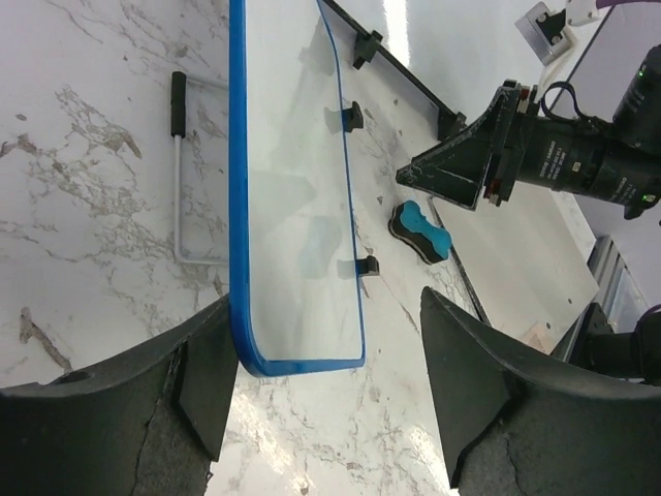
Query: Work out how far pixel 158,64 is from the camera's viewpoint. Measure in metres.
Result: Approx. 0.307m
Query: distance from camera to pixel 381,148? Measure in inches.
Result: Approx. 17.3in
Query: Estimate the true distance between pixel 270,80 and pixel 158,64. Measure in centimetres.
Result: Approx. 16.8cm
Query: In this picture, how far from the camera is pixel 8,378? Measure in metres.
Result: Approx. 0.208m
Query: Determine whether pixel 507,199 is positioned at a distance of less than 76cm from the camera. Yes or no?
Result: Yes
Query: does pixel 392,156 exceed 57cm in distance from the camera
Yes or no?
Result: No
